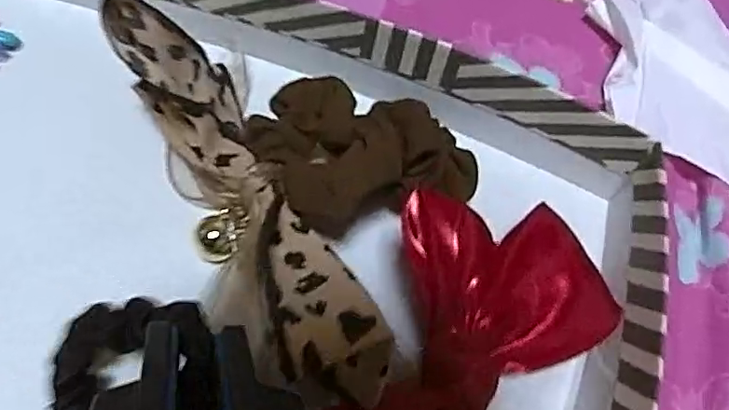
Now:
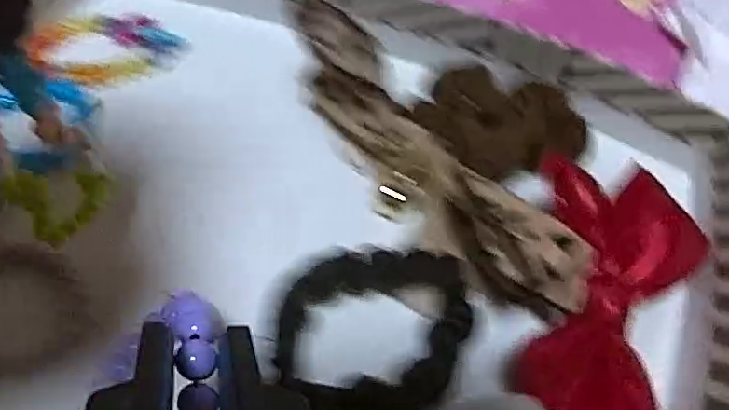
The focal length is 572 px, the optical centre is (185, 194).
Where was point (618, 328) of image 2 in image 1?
[478, 405]
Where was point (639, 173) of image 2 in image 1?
[536, 207]
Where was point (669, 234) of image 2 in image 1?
[566, 292]
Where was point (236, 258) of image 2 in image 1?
[40, 301]
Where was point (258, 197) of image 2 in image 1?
[71, 228]
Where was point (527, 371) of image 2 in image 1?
out of view
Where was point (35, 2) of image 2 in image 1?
out of view
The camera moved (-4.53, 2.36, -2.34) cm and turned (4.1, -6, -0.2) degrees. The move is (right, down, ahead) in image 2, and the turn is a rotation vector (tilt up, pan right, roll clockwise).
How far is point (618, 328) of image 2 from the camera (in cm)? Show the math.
Match in image 1: (478, 405)
Lens distortion: too large to triangulate
Depth ≈ 13.5 cm
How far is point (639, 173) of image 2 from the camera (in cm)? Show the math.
Match in image 1: (536, 207)
Lens distortion: too large to triangulate
Depth ≈ 15.8 cm
